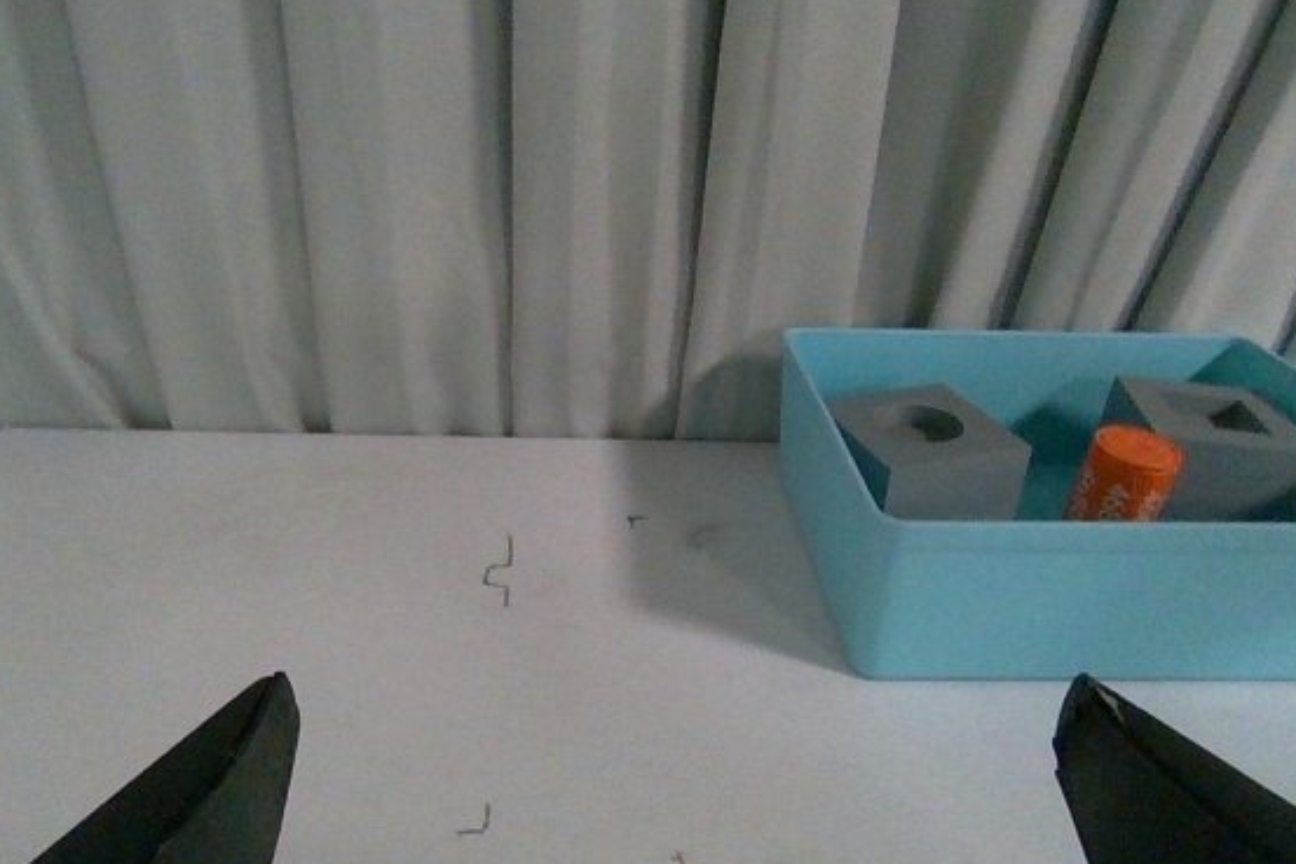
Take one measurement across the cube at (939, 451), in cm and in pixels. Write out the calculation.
Physical size ≈ 9.7 cm
Opposite edges: (851, 451), (1030, 451)
Size in pixels = 1030 - 851 = 179 px
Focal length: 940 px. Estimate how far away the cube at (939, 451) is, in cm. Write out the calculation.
Depth = focal length * physical size / size in pixels = 940 * 9.7 / 179 = 50.9 cm
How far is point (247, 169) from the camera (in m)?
0.580
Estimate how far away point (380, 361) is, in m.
0.653
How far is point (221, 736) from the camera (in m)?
0.086
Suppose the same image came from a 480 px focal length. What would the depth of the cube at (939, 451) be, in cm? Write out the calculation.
Depth = focal length * physical size / size in pixels = 480 * 9.7 / 179 = 26.0 cm
